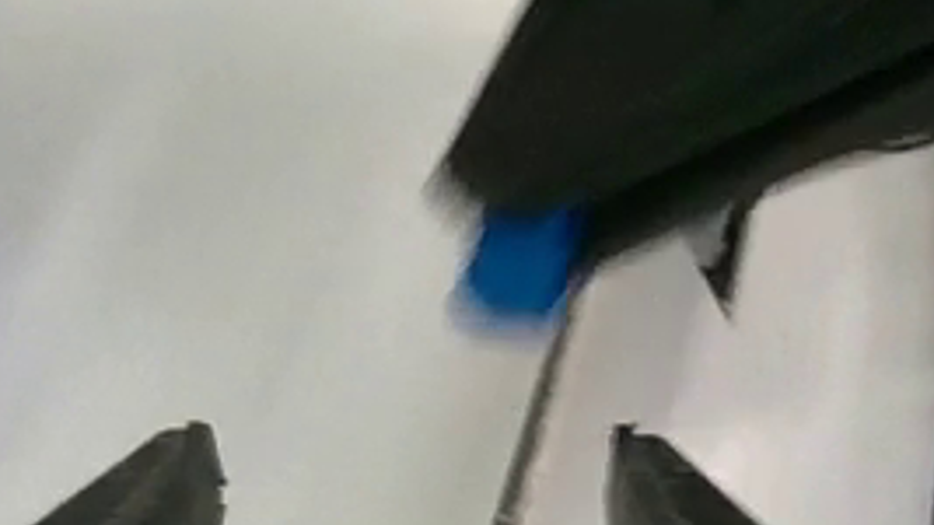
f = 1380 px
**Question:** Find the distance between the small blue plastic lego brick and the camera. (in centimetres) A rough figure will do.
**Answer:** ~16 cm

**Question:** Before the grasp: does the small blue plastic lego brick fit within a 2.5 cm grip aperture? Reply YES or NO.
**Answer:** YES

